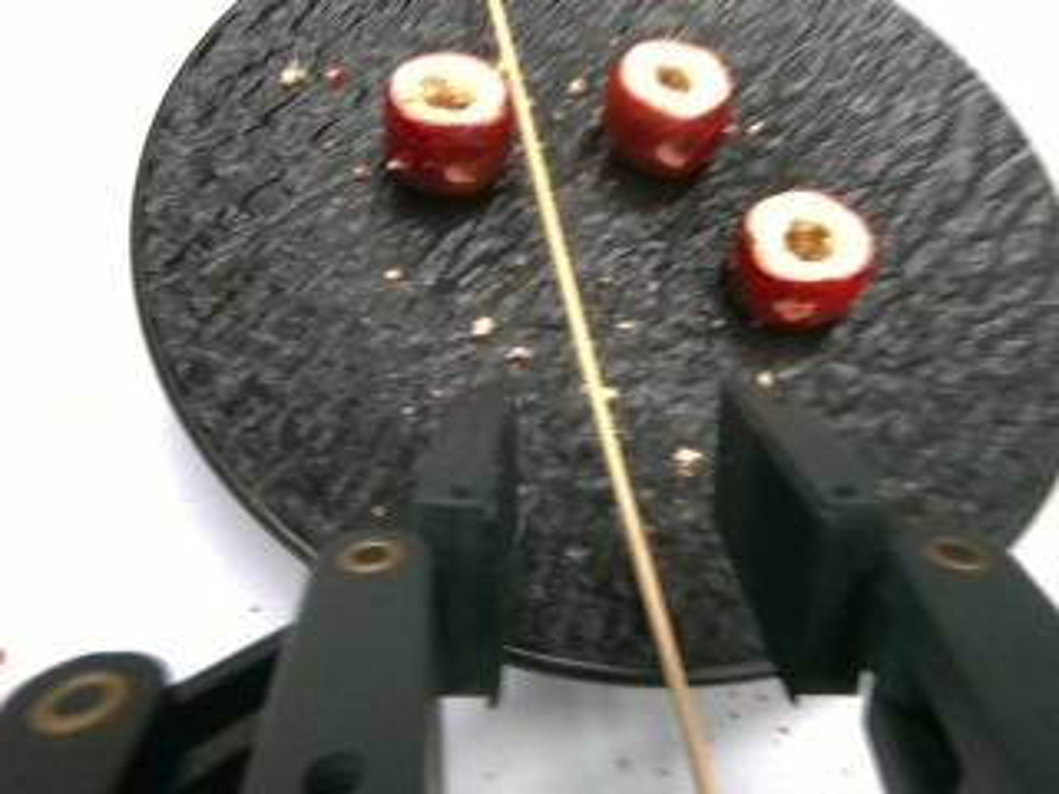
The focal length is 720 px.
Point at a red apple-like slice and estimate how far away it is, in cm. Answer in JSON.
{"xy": [448, 120], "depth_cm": 15.0}
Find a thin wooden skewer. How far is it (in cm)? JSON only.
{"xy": [656, 613], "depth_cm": 12.0}
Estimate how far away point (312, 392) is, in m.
0.135
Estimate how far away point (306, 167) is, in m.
0.161
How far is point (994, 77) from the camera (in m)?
0.224
